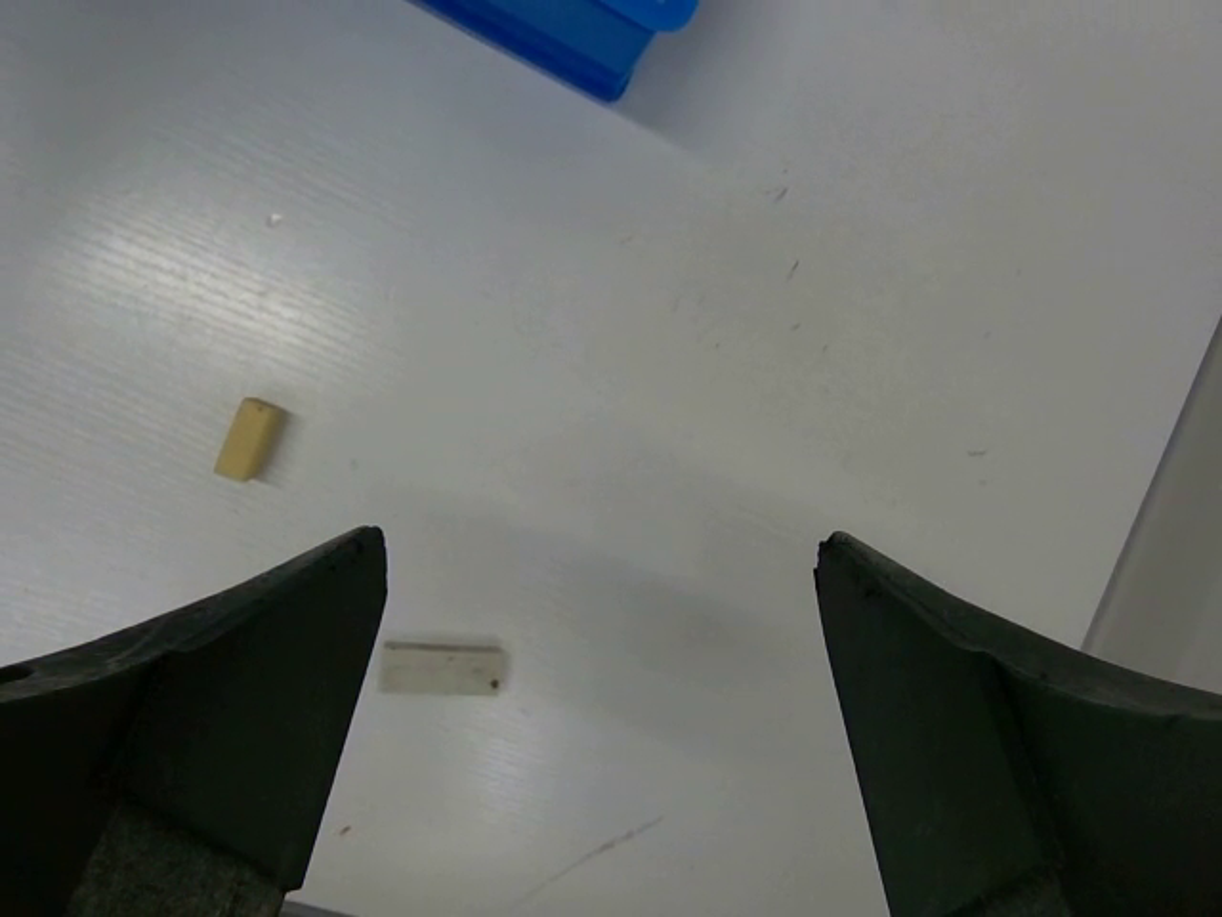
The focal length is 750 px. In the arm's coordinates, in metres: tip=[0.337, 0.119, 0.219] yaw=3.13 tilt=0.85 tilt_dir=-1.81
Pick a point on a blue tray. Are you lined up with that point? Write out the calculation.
Blue tray: at (575, 29)
Where the gripper would land if lowered vertically: (509, 473)
Gap right in the picture ≈ 0.023 m
Gap up in the picture ≈ 0.180 m
Picture right, in the arm's axes = (cos(yaw), sin(yaw)) = (cos(3.13), sin(3.13)) = (-1.000, 0.012)
Picture up, in the arm's axes = (-sin(yaw), cos(yaw)) = (-0.012, -1.000)
Move = gap right · picture right + gap up · picture up = 0.023 · (-1.000, 0.012) + 0.180 · (-0.012, -1.000) = (-0.025, -0.180) m
Target = tip + move = (0.337, 0.119) + (-0.025, -0.180) = (0.312, -0.061) m
Distance to move = √((-0.025)² + (-0.180)²) = 0.182 m
Lined up (within 0.02 m)? 0.182 ≥ 0.02, so no
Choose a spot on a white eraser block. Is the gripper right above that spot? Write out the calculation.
White eraser block: at (443, 669)
Where the gripper would land if lowered vertically: (509, 473)
Gap right in the picture ≈ -0.031 m
Gap up in the picture ≈ -0.087 m
Picture right, in the arm's axes = (cos(yaw), sin(yaw)) = (cos(3.13), sin(3.13)) = (-1.000, 0.012)
Picture up, in the arm's axes = (-sin(yaw), cos(yaw)) = (-0.012, -1.000)
Move = gap right · picture right + gap up · picture up = -0.031 · (-1.000, 0.012) + (-0.087) · (-0.012, -1.000) = (0.032, 0.087) m
Target = tip + move = (0.337, 0.119) + (0.032, 0.087) = (0.369, 0.206) m
Distance to move = √(0.032² + 0.087²) = 0.093 m
Lined up (within 0.02 m)? 0.093 ≥ 0.02, so no
